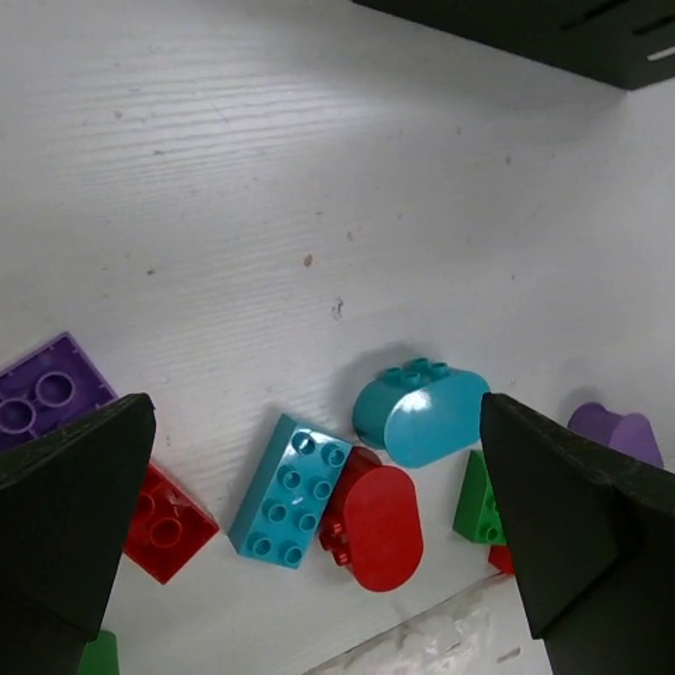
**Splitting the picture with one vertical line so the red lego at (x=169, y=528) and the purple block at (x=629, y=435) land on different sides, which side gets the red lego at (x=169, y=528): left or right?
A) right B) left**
B) left

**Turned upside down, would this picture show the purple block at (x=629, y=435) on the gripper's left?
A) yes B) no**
A) yes

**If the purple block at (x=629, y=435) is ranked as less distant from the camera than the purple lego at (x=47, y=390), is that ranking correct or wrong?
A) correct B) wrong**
B) wrong

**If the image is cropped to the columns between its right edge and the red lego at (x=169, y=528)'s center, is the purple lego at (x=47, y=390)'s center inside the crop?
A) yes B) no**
B) no

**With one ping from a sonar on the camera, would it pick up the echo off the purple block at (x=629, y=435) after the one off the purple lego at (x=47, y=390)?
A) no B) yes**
B) yes

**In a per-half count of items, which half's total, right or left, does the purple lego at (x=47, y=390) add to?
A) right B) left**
B) left

